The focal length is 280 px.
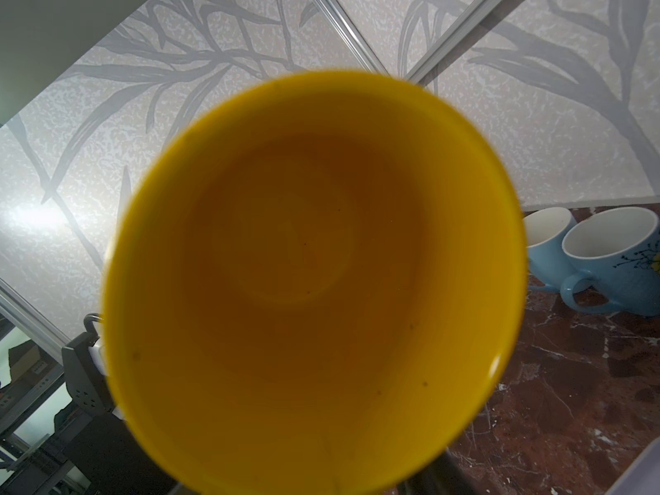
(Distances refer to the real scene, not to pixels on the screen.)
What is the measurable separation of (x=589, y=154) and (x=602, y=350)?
0.343 metres

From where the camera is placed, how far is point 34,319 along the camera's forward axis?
0.625 m

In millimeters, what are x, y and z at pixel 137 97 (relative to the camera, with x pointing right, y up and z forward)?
(-464, 339, 654)

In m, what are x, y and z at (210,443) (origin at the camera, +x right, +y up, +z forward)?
(-0.026, -0.040, 0.060)

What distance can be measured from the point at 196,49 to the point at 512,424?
0.923 m

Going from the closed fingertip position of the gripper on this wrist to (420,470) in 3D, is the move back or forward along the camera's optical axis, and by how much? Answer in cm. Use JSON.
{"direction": "back", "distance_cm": 3.0}

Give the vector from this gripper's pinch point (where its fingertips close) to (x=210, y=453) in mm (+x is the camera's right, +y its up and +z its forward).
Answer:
(-21, 10, -36)

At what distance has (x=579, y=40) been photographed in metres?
0.420

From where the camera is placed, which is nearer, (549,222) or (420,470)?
(420,470)

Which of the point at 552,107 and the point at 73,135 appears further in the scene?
the point at 73,135

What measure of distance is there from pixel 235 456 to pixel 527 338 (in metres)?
0.491

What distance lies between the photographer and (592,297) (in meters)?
0.406

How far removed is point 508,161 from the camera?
65.8cm

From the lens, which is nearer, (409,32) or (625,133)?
(625,133)

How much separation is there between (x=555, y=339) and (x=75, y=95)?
3.398ft

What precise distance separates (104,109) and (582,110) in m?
0.969

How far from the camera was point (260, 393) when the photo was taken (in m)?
0.078

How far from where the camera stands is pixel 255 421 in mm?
70

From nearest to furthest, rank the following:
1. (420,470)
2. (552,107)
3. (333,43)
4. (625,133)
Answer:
(420,470) → (625,133) → (552,107) → (333,43)

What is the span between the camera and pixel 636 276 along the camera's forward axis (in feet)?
1.023

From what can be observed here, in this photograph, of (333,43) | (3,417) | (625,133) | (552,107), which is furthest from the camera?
(3,417)

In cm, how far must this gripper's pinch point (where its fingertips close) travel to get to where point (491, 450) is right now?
37.4

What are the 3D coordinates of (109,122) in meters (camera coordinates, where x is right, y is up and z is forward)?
(-0.525, 0.279, 0.645)

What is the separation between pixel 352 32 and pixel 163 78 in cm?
48.9

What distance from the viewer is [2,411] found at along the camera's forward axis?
1617 mm

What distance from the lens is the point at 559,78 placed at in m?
0.472

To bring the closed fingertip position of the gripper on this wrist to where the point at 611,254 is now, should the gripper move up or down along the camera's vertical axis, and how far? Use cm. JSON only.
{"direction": "up", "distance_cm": 4.4}
